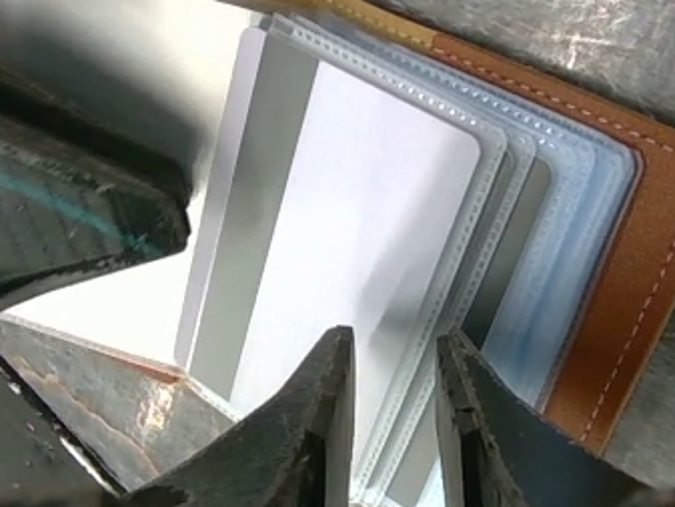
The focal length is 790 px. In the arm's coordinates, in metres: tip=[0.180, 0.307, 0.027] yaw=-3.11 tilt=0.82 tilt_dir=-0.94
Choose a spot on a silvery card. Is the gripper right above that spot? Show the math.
Silvery card: at (349, 223)
Where the gripper would land: (407, 339)
Offset right in the image ~ -0.011 m
Offset up in the image ~ 0.023 m
Image right, in the arm's axes = (cos(yaw), sin(yaw)) = (cos(-3.11), sin(-3.11)) = (-1.000, -0.032)
Image up, in the arm's axes = (-sin(yaw), cos(yaw)) = (0.032, -1.000)
Move = offset right * image right + offset up * image up = -0.011 * (-1.000, -0.032) + 0.023 * (0.032, -1.000) = (0.012, -0.023) m
Target = tip + move = (0.180, 0.307) + (0.012, -0.023) = (0.192, 0.284) m
Length of the move = sqrt(0.012**2 + (-0.023)**2) = 0.026 m
Lined up (within 0.02 m)? 0.026 >= 0.02, so no
